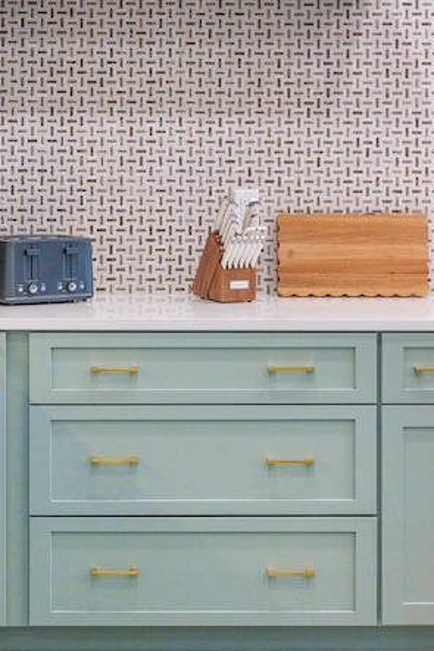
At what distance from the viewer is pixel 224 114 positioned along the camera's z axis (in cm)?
321

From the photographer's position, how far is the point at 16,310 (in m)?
2.87

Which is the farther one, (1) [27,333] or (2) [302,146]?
(2) [302,146]

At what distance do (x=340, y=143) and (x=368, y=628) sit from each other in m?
1.32

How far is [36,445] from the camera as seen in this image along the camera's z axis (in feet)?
9.09

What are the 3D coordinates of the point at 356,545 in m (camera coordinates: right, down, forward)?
(0.34, 0.53, 2.83)

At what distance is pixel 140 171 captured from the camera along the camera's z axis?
10.6 feet

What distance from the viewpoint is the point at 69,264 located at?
2.97 meters

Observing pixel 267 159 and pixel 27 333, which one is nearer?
pixel 27 333

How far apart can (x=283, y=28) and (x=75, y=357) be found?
1165 mm

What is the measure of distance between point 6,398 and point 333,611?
957 mm

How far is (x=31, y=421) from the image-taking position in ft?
9.07

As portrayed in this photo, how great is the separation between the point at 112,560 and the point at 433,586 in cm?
79

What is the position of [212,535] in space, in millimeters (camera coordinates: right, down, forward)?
(-12, 506, 2811)

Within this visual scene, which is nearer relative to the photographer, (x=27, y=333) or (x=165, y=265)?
(x=27, y=333)

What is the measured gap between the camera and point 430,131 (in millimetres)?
3241

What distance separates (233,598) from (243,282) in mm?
796

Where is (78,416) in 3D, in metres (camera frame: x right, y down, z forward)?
(-0.34, 0.22, 2.77)

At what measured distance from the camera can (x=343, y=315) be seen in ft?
9.19

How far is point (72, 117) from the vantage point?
3197mm

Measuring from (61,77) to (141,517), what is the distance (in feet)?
4.17
